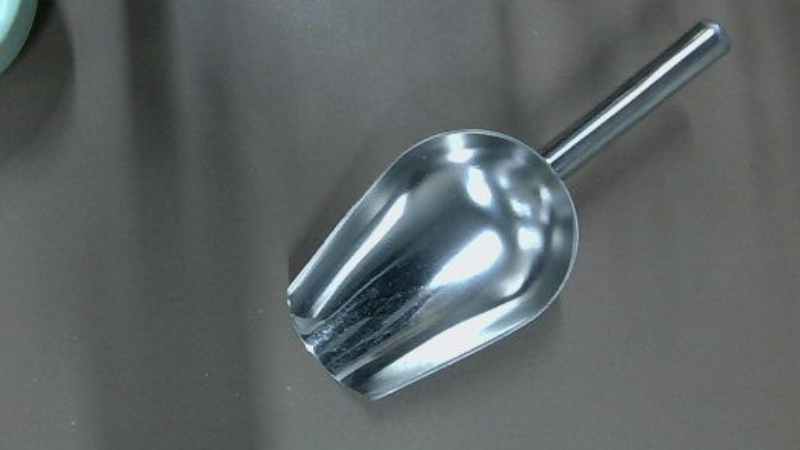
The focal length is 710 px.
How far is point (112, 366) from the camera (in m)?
0.370
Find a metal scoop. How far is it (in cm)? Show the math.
Position in the image: (453, 252)
Edge pixels: (485, 131), (563, 282)
Size in the image = √((563 − 485)² + (282 − 131)²) = 170 px
Actual size ≈ 7.7 cm
Depth = focal length × actual size / size in the image = 710 × 7.7 / 170 = 32.2 cm
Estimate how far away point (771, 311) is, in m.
0.356
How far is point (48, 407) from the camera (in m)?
0.371
